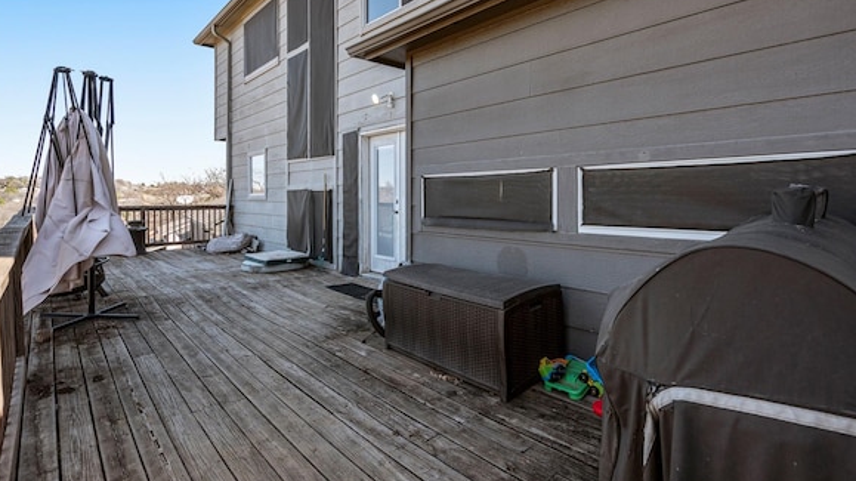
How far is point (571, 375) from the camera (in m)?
2.389
